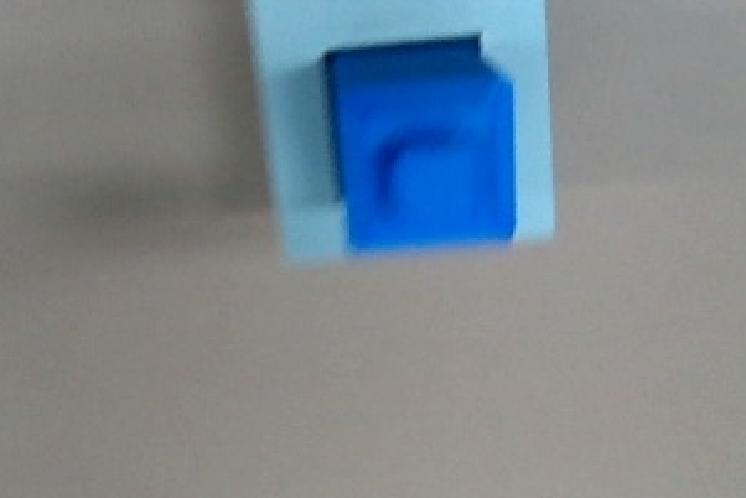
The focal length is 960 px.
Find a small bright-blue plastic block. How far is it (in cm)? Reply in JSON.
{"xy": [420, 110], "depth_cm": 26.2}
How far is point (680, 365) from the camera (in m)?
0.411
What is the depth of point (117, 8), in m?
0.375
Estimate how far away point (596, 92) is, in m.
0.380
